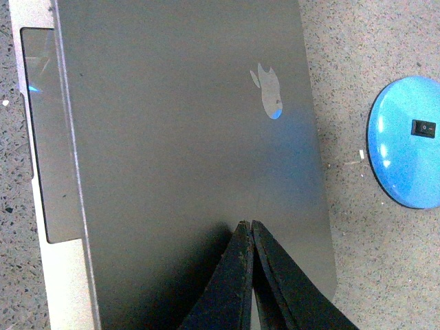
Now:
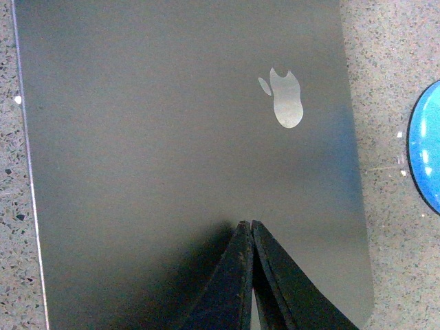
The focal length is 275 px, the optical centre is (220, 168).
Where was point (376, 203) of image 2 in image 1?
[339, 192]
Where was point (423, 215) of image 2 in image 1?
[382, 203]
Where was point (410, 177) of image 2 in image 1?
[369, 169]
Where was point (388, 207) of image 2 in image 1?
[350, 197]
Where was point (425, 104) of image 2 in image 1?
[381, 101]
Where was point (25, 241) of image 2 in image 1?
[14, 232]
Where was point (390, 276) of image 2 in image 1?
[352, 259]
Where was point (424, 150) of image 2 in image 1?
[382, 144]
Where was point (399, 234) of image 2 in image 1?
[361, 220]
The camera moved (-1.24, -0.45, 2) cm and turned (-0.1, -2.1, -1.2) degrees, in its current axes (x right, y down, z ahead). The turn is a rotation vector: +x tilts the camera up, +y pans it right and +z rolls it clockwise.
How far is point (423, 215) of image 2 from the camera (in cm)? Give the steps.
In image 1: (382, 203)
Lens distortion: small
Corrected for the turn = (382, 203) rotated by (0.1, 2.1, 1.2) degrees = (395, 207)
Shift in x = 395 - 423 = -28 px
Pixels from centre = 395 - 220 = 175 px
Depth = (focal length * move right - pixels from centre * move ahead) / shift = (275 * (-1.24) - 175 * 2) / (-28) = (-341 - 350) / (-28) = -691 / (-28) = 24.7 cm
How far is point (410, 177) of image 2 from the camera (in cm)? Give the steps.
In image 1: (369, 169)
Lens distortion: small
Corrected for the turn = (369, 169) rotated by (0.1, 2.1, 1.2) degrees = (382, 172)
Shift in x = 382 - 410 = -28 px
Pixels from centre = 382 - 220 = 162 px
Depth = (focal length * move right - pixels from centre * move ahead) / shift = (275 * (-1.24) - 162 * 2) / (-28) = (-341 - 324) / (-28) = -665 / (-28) = 23.8 cm
